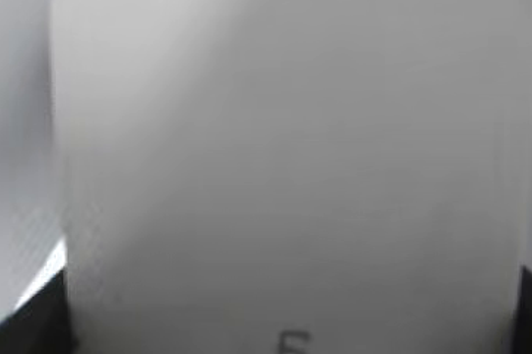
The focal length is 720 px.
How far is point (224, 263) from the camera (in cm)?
9.2
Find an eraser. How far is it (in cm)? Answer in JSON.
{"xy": [291, 152], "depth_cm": 8.9}
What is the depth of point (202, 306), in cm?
9.4
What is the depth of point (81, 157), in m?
0.089
